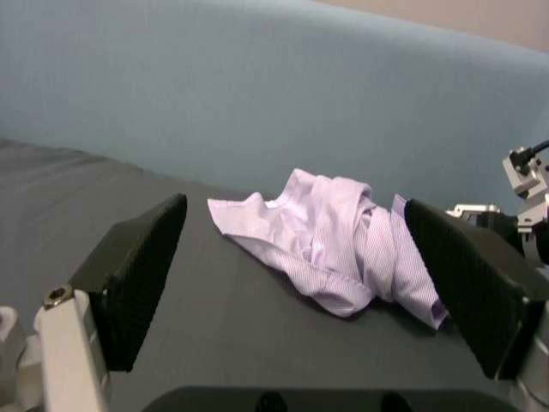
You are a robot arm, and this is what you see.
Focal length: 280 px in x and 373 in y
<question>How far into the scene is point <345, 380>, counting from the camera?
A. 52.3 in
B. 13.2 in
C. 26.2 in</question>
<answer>B</answer>
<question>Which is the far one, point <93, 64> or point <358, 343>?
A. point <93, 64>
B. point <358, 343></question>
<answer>A</answer>
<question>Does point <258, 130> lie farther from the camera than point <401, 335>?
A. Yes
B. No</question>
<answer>A</answer>
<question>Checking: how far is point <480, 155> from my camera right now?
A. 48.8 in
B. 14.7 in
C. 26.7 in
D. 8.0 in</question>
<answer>C</answer>
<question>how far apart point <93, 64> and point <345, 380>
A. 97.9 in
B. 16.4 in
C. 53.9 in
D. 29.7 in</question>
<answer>D</answer>
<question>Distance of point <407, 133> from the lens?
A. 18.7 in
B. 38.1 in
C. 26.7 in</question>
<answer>C</answer>
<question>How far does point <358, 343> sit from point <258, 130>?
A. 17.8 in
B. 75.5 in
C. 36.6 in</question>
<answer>A</answer>
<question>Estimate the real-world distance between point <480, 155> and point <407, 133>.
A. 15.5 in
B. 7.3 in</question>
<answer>B</answer>
